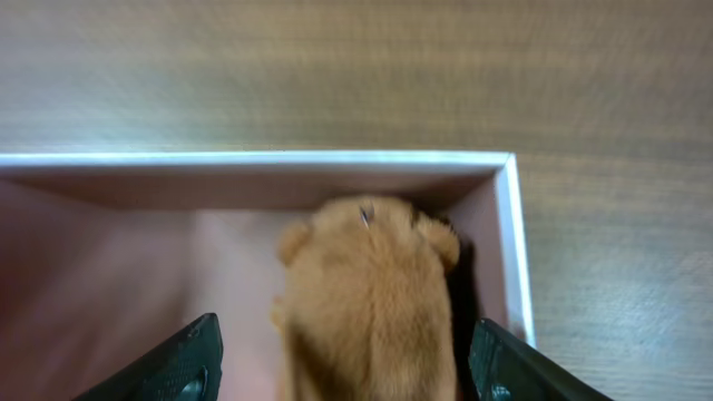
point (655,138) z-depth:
20.7 centimeters
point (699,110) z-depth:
20.9 centimeters
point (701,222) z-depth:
19.6 centimeters
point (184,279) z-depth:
19.6 centimeters
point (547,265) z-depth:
19.3 centimeters
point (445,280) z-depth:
12.0 centimeters
